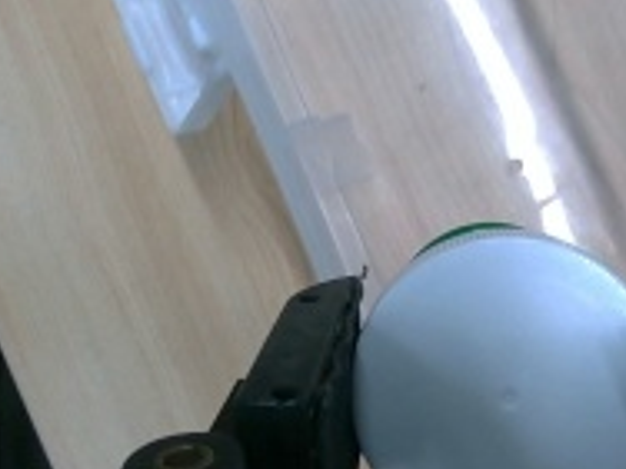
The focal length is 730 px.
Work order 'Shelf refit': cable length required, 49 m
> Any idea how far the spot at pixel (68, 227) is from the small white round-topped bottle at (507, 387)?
26.2cm.
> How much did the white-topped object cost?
Can't tell from the photo.
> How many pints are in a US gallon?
There are 8 US pints in a US gallon.
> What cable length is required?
The required cable length is 49 m.
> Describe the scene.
A black gripper part is next to a round, white-topped object with a bit of green at its edge. Behind them is a clear plastic item, which looks like a container, on a light wood-grain surface.
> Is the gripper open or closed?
Only part of the gripper is clearly in view, so I can't tell whether it's open or closed.
